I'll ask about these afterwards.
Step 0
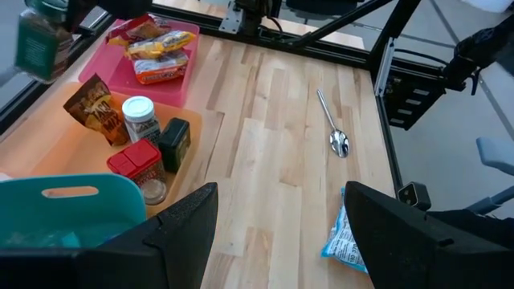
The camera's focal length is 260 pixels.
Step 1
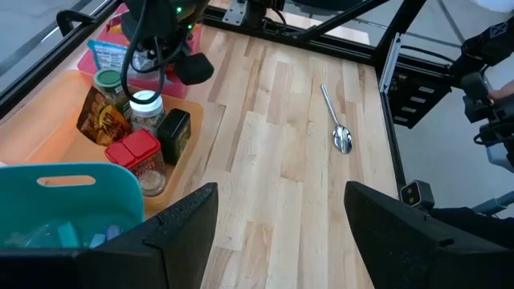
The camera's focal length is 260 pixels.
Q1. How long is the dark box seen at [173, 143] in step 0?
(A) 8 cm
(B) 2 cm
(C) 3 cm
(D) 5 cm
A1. A

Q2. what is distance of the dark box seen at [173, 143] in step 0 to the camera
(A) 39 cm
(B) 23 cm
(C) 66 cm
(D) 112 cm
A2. A

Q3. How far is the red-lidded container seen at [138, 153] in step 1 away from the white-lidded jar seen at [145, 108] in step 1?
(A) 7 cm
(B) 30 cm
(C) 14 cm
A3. A

